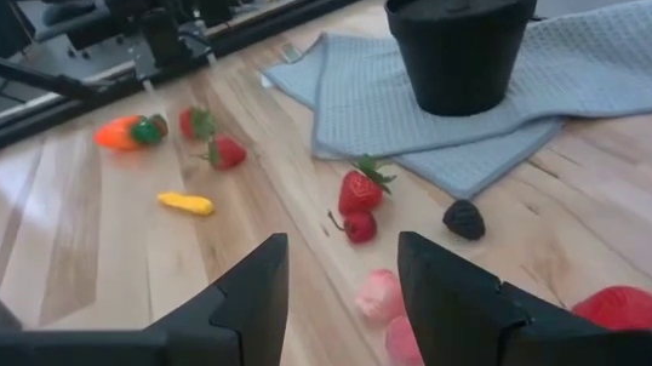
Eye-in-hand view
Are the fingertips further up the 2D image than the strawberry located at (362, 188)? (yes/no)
no

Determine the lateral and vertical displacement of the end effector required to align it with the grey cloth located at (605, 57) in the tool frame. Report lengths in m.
right 0.261, up 0.034

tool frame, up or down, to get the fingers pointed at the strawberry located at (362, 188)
down

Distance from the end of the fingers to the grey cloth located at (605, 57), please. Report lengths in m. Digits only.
0.381

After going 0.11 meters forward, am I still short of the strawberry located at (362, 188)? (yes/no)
yes

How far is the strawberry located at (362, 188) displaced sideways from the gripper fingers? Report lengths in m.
right 0.030

